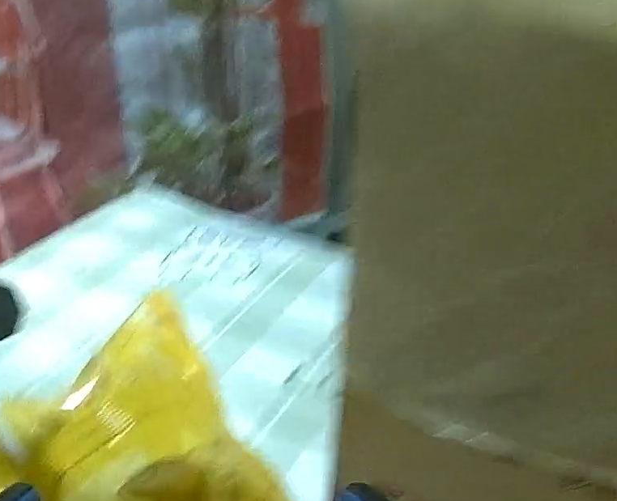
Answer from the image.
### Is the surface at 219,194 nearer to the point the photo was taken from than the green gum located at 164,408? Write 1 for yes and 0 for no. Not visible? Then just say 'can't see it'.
can't see it

### the surface at 82,227 further from lens than the yellow snack packet located at 110,451
Write 1 for yes and 0 for no. Not visible? Then just say 'can't see it'.
1

### What is the Euclidean distance between the surface at 289,211 and the surface at 365,64? In centimeters, please. Digits only.
101.8

